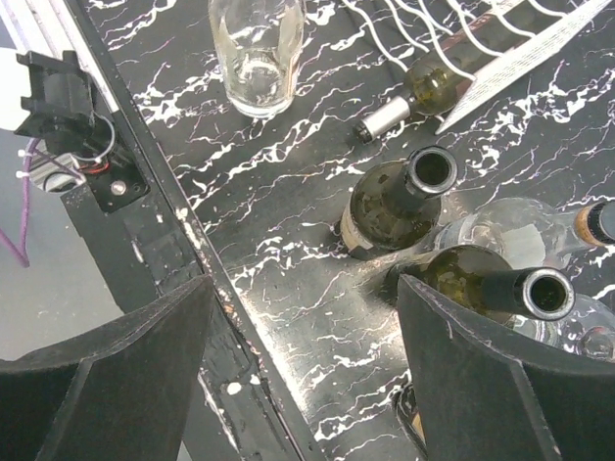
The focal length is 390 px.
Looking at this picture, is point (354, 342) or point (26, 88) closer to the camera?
point (26, 88)

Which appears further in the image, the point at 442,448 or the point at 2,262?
the point at 2,262

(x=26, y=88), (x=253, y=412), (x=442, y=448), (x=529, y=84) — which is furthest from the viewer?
(x=529, y=84)

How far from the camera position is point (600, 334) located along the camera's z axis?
1.005 feet

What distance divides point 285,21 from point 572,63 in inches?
17.16

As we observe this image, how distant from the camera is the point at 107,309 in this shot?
1.627 ft

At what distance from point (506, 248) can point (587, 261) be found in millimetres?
244

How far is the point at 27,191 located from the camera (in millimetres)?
518

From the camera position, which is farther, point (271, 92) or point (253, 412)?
point (253, 412)

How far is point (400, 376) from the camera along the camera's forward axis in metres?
0.477

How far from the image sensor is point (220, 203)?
51.1cm

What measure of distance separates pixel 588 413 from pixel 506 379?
0.055ft

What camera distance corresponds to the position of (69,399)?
6.0 cm

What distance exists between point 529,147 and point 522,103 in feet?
0.206

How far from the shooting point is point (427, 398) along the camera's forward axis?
0.367ft

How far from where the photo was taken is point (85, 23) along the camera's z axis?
21.73 inches

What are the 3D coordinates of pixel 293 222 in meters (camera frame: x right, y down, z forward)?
(-0.019, -0.010, 0.506)

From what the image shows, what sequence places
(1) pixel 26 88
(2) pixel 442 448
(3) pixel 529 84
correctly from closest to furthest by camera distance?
(2) pixel 442 448 < (1) pixel 26 88 < (3) pixel 529 84

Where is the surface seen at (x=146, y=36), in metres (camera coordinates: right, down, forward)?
(-0.229, -0.276, 0.544)

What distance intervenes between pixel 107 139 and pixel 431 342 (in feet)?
1.675

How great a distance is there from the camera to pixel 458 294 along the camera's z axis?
285 mm

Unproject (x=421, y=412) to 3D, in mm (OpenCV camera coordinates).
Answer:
(36, 57, 119)

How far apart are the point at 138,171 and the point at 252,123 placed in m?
0.166
